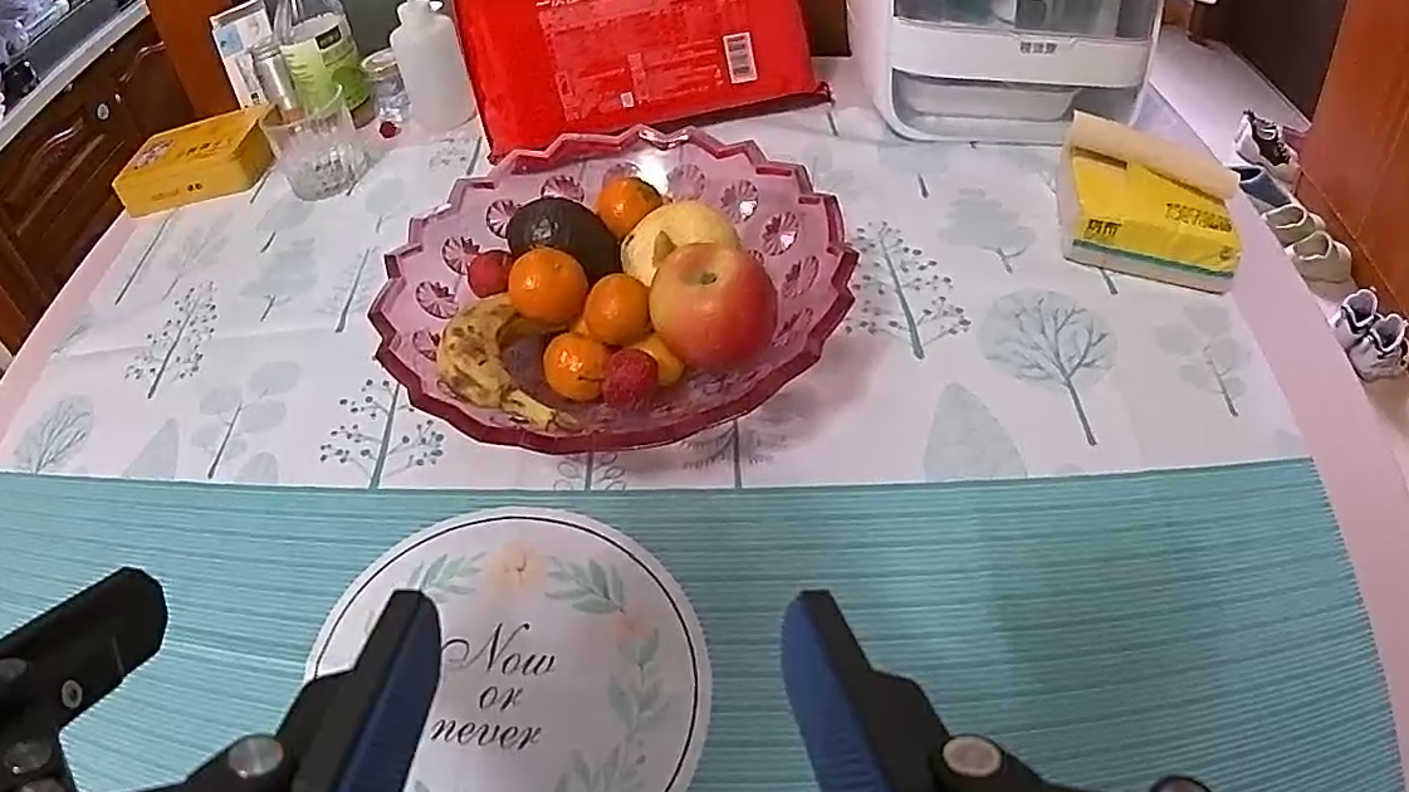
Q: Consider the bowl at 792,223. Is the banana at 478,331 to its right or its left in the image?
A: left
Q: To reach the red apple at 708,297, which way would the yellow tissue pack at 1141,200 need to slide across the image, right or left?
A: left
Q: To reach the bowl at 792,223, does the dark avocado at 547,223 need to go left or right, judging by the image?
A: right
